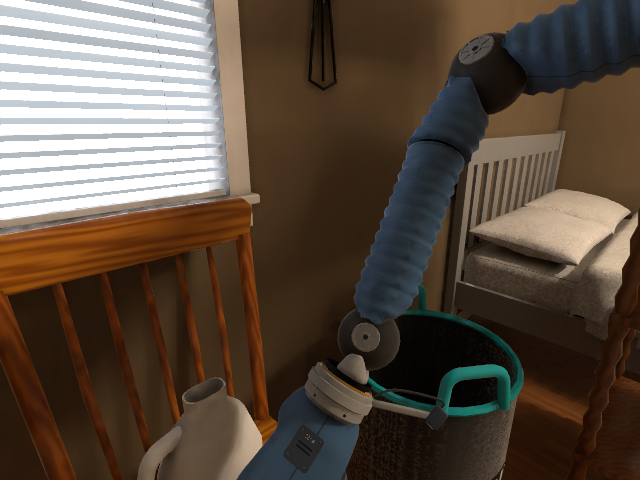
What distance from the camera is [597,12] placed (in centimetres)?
40.5

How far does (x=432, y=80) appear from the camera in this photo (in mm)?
1376

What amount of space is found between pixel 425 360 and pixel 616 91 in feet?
7.717

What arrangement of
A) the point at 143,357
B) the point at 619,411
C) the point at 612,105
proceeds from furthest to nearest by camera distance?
the point at 612,105, the point at 619,411, the point at 143,357

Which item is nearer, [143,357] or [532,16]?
[143,357]

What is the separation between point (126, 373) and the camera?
0.630 m

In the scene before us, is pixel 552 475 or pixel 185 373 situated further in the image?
pixel 552 475

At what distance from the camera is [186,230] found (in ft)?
2.220

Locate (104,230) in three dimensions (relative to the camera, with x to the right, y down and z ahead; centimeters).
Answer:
(-35.1, -1.5, 58.5)

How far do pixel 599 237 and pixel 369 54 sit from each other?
1406 millimetres

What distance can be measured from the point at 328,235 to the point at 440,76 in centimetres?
80.7

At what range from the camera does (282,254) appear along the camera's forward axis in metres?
1.044

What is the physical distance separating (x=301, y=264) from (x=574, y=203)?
183.0cm

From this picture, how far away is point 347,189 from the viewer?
1.177 metres

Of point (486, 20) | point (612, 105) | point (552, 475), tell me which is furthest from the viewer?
point (612, 105)

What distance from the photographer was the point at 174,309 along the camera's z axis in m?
0.849

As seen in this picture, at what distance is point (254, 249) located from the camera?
0.972 m

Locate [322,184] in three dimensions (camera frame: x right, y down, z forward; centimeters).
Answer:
(0.8, -16.9, 109.4)

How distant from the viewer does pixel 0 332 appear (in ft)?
1.640

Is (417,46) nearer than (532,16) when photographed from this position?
Yes

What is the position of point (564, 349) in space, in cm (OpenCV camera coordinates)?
(124.9, 55.9, 183.4)

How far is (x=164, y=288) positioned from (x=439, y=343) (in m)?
0.828

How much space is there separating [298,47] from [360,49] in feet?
0.807
